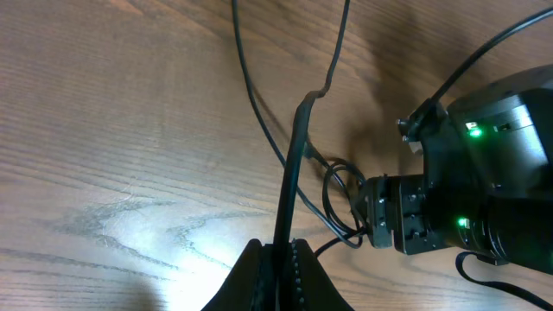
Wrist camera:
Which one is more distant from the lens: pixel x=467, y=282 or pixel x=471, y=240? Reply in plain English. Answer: From the camera's viewpoint, the farther of pixel x=467, y=282 and pixel x=471, y=240 is pixel x=467, y=282.
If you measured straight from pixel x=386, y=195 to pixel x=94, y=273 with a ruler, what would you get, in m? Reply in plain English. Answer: Between pixel x=386, y=195 and pixel x=94, y=273, the distance is 0.301 m.
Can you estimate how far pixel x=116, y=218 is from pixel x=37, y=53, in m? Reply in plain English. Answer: In the real scene, pixel x=37, y=53 and pixel x=116, y=218 are separated by 0.169 m, point to point.
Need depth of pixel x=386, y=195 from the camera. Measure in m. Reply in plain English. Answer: From the lens, pixel x=386, y=195 is about 0.257 m away.
